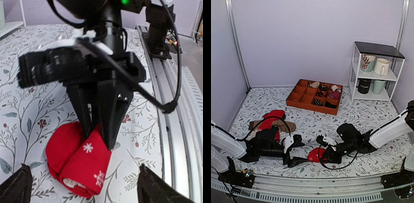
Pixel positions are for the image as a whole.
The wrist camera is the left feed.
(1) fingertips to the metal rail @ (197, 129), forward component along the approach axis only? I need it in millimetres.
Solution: About 96 millimetres.
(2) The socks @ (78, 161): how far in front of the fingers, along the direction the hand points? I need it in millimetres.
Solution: Around 35 millimetres forward.
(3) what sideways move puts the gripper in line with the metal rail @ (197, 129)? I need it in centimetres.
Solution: 19.5 centimetres to the right, roughly.
